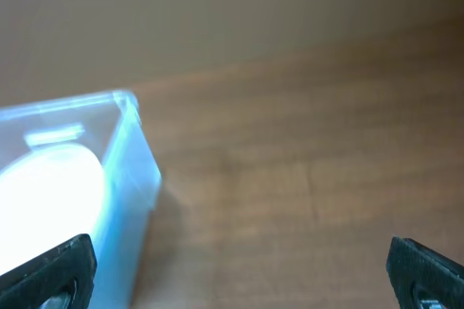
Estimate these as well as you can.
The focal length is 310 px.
Query: What is the fingertip distance to the container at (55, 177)?
Result: about 15.8 in
